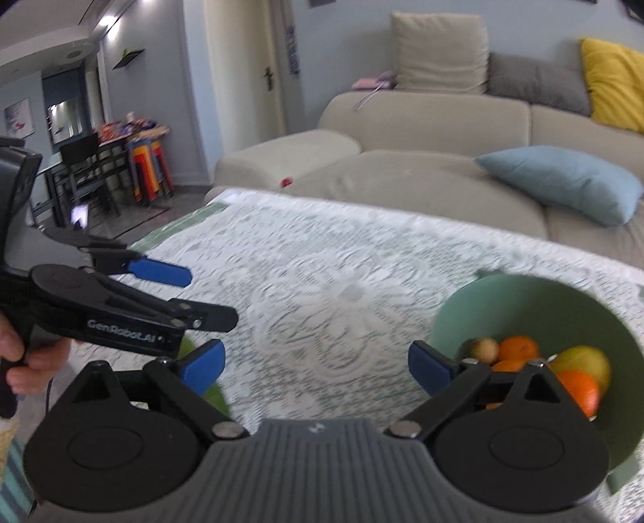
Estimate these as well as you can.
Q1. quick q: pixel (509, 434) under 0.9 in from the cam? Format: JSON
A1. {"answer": false}

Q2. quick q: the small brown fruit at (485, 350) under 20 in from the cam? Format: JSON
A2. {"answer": true}

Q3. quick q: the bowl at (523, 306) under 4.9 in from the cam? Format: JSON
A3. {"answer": false}

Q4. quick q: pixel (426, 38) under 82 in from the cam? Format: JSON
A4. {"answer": true}

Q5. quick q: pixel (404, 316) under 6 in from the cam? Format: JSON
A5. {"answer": false}

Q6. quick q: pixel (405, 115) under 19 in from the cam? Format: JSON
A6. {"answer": false}

